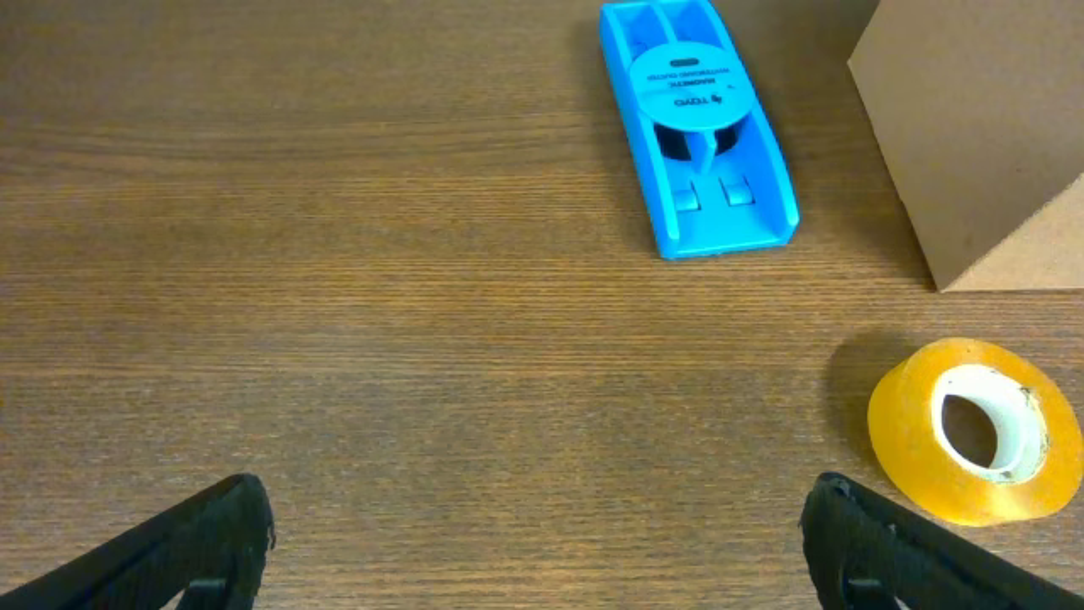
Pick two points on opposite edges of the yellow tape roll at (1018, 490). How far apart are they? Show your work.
Physical size ≈ 5.8 cm
Edge pixels: (976, 341), (976, 524)
Apparent size = 524 - 341 = 183 px
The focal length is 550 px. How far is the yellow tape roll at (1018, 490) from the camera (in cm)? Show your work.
Distance from the camera = focal length · physical size / apparent size = 550 · 5.8 / 183 = 17.4 cm
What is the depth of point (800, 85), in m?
0.27
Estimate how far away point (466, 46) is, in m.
0.29
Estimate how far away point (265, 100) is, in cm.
27.6
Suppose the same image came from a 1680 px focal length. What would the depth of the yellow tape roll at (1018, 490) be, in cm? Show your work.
Distance from the camera = focal length · physical size / apparent size = 1680 · 5.8 / 183 = 53.2 cm
